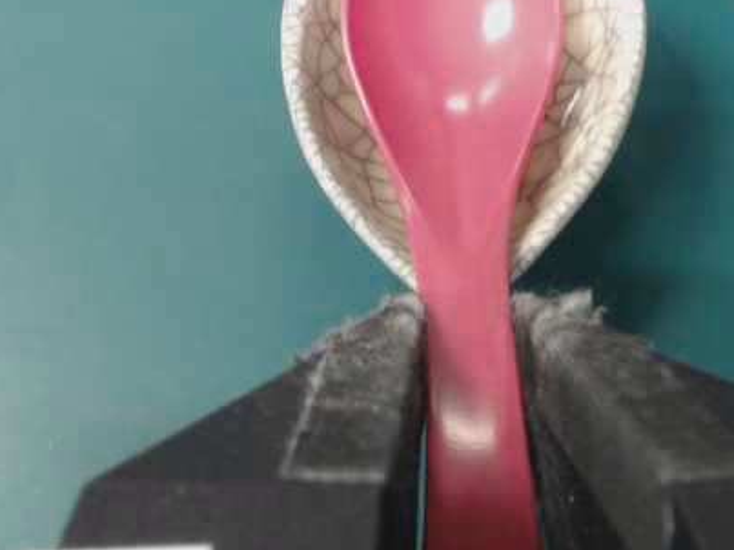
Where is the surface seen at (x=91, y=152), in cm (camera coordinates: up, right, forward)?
(2.4, -5.3, 22.9)

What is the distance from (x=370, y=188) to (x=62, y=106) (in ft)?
0.246

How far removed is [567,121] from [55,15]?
0.368 ft

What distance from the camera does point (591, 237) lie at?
8.27 inches

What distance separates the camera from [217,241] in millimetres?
217

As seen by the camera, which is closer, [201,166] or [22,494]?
[22,494]

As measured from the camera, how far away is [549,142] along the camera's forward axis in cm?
19.8

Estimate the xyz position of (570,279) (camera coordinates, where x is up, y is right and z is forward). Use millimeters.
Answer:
(-1, 36, 206)

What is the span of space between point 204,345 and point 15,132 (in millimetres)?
63

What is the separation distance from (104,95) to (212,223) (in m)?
0.039

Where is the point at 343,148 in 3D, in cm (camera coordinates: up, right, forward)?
(2.1, -0.4, 20.0)

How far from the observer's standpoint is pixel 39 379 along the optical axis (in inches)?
8.09

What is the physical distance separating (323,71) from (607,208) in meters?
0.056

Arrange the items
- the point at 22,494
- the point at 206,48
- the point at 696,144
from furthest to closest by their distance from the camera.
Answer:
the point at 206,48, the point at 696,144, the point at 22,494

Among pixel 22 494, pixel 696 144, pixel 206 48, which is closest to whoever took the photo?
pixel 22 494

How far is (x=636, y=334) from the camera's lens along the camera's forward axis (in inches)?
7.87

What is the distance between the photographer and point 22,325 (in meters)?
0.211

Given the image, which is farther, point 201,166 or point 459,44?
point 201,166

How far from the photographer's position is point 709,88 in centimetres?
22.4

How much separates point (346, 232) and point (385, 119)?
0.098 ft

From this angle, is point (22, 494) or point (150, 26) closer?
point (22, 494)

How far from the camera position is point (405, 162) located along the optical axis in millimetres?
186

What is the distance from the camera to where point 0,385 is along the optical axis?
205mm
